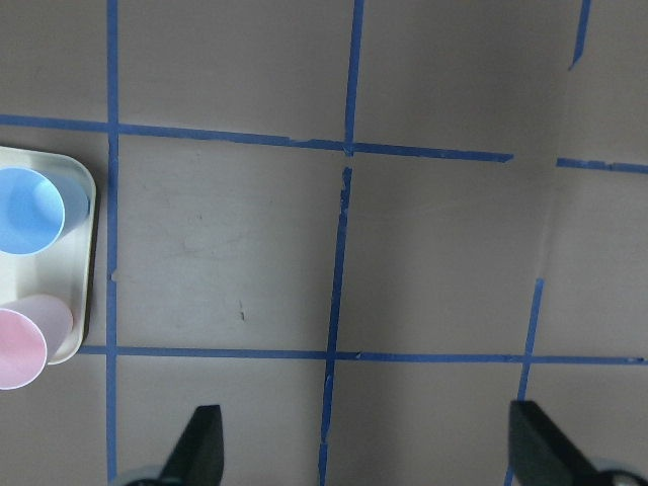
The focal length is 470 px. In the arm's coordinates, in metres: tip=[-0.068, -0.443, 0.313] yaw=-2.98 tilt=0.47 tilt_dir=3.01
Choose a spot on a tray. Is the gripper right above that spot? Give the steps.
Tray: pixel (59, 270)
Going straight down, the gripper lands at: (190, 231)
Error right in the picture ≈ -0.118 m
Error up in the picture ≈ -0.027 m
Picture right, in the arm's axes = (cos(yaw), sin(yaw)) = (cos(-2.98), sin(-2.98)) = (-0.987, -0.161)
Picture up, in the arm's axes = (-sin(yaw), cos(yaw)) = (0.161, -0.987)
Move = error right × picture right + error up × picture up = -0.118 × (-0.987, -0.161) + (-0.027) × (0.161, -0.987) = (0.112, 0.046) m
New position = tip + move = (-0.068, -0.443) + (0.112, 0.046) = (0.044, -0.397) m
Length of the move = √(0.112² + 0.046²) = 0.121 m
Lined up (within 0.02 m)? 0.121 ≥ 0.02, so no
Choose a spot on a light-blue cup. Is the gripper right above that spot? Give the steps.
Light-blue cup: pixel (44, 205)
Going straight down, the gripper lands at: (190, 231)
Error right in the picture ≈ -0.122 m
Error up in the picture ≈ 0.032 m
Picture right, in the arm's axes = (cos(yaw), sin(yaw)) = (cos(-2.98), sin(-2.98)) = (-0.987, -0.161)
Picture up, in the arm's axes = (-sin(yaw), cos(yaw)) = (0.161, -0.987)
Move = error right × picture right + error up × picture up = -0.122 × (-0.987, -0.161) + 0.032 × (0.161, -0.987) = (0.126, -0.012) m
New position = tip + move = (-0.068, -0.443) + (0.126, -0.012) = (0.058, -0.455) m
Length of the move = √(0.126² + (-0.012)²) = 0.127 m
Lined up (within 0.02 m)? 0.127 ≥ 0.02, so no
